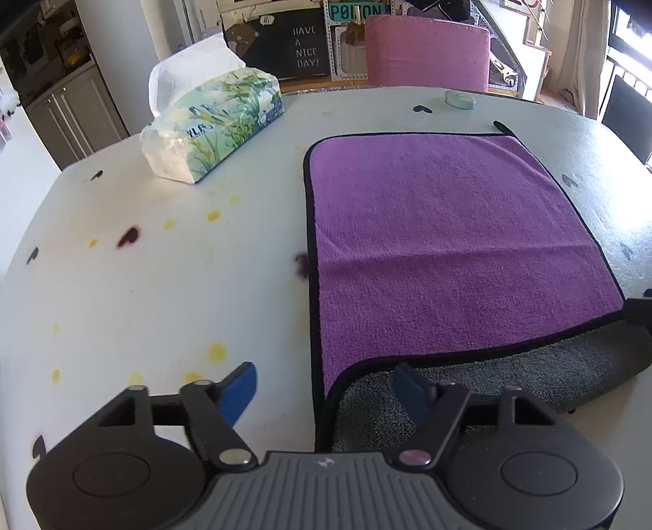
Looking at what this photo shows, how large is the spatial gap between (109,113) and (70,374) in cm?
227.9

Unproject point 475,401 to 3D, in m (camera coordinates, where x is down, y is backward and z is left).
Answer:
(0.034, -0.086, -0.049)

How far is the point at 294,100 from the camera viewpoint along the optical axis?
1.300ft

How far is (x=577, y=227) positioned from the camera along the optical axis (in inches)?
9.14

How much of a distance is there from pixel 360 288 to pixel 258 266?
83 millimetres

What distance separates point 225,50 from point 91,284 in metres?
0.336

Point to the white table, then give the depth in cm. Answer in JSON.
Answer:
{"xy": [142, 293], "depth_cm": 23.3}

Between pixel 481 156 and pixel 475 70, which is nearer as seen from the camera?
pixel 481 156

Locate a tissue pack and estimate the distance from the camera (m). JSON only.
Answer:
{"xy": [212, 126], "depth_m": 0.269}

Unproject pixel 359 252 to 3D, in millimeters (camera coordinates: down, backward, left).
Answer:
(-34, -230, -27)

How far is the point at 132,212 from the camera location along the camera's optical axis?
11.56 inches

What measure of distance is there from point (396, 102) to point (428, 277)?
1.037 feet

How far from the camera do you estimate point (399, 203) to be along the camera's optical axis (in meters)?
0.256

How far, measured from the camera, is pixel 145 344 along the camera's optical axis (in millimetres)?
208

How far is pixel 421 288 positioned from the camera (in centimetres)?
21.0

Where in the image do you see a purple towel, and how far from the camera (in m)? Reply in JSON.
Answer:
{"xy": [448, 236], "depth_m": 0.233}

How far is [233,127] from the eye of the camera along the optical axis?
0.953ft

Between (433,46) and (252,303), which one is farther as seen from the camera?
(433,46)

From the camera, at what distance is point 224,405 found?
100 mm

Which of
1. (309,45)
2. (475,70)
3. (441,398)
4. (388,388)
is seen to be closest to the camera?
(441,398)
